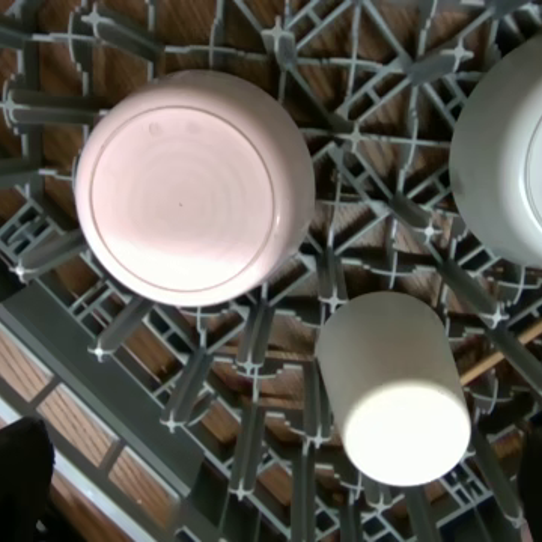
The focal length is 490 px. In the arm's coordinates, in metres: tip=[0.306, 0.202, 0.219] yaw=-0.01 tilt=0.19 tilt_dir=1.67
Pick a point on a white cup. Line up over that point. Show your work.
White cup: at (387, 368)
Spot straight below the gripper: (292, 262)
Gap right in the picture ≈ 0.043 m
Gap up in the picture ≈ -0.040 m
Picture right, in the arm's axes = (cos(yaw), sin(yaw)) = (cos(-0.01), sin(-0.01)) = (1.000, -0.010)
Picture up, in the arm's axes = (-sin(yaw), cos(yaw)) = (0.010, 1.000)
Move = gap right * picture right + gap up * picture up = 0.043 * (1.000, -0.010) + (-0.040) * (0.010, 1.000) = (0.043, -0.040) m
Target = tip + move = (0.306, 0.202) + (0.043, -0.040) = (0.349, 0.162) m
Length of the move = sqrt(0.043^2 + (-0.040)^2) = 0.059 m
Lined up already (within 0.02 m)? 0.059 >= 0.02, so no
